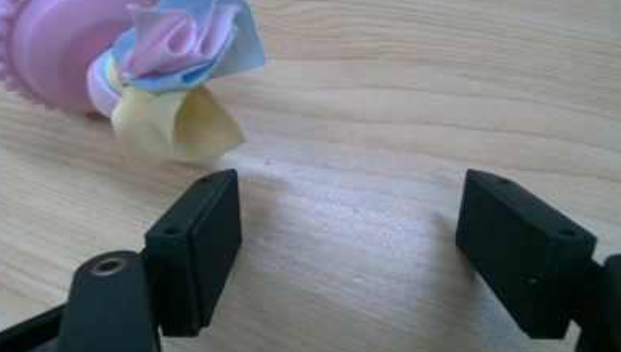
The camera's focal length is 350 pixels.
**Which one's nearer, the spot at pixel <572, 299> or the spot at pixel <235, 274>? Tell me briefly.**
I'd say the spot at pixel <572, 299>.

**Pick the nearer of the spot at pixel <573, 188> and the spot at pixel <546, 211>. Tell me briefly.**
The spot at pixel <546, 211> is closer to the camera.

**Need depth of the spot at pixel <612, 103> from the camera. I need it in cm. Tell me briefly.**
Close to 12.4 cm.

